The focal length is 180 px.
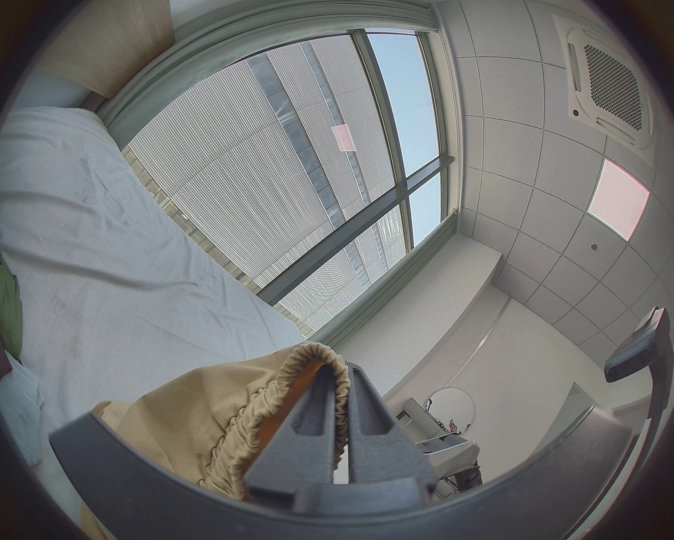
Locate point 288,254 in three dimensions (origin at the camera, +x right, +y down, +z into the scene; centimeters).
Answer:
(-37.2, -12.2, 135.7)

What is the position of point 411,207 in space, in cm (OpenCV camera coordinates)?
(82.7, -69.7, 187.6)

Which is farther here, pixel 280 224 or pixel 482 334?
pixel 482 334

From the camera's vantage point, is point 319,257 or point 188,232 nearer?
point 188,232

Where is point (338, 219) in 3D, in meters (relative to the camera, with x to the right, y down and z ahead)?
(0.011, -0.422, 1.481)

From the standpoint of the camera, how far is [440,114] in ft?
4.660

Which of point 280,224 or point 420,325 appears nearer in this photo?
point 280,224

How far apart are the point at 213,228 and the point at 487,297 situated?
3454mm

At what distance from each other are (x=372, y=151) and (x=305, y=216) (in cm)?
79.6

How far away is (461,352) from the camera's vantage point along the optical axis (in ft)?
6.729

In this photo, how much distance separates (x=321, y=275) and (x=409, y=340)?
1.198 meters

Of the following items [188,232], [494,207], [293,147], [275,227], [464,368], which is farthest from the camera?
[464,368]

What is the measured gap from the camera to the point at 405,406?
1.715 metres

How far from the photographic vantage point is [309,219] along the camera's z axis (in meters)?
1.326

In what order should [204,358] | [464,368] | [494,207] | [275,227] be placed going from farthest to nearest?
1. [464,368]
2. [494,207]
3. [275,227]
4. [204,358]

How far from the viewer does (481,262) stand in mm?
2032

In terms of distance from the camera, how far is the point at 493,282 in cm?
235.7

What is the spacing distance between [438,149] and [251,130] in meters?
2.057

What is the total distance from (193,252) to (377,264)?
1.670 m

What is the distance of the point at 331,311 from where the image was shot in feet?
6.148

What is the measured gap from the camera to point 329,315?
73.98 inches

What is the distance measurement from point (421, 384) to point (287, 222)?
245.7 cm

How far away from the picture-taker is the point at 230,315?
0.678 meters
